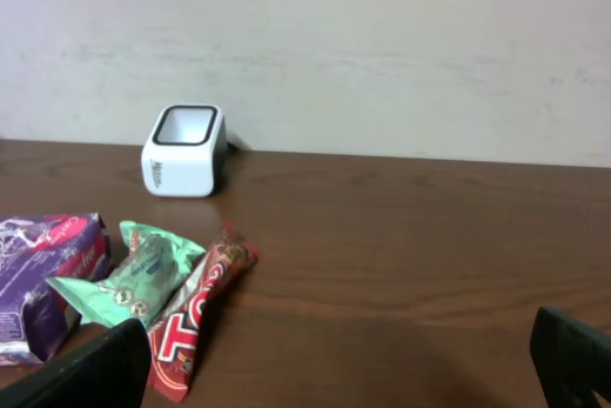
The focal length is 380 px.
<question>Loading items starting from the right side of the image, is the pale green packet at <132, 293> loaded after or before the purple foil packet at <20, 248>?</question>
<answer>Before.</answer>
<question>Suppose another picture is butted against this photo's left edge. Is the pale green packet at <132, 293> nearer that shared border than the opposite edge?</question>
<answer>Yes.</answer>
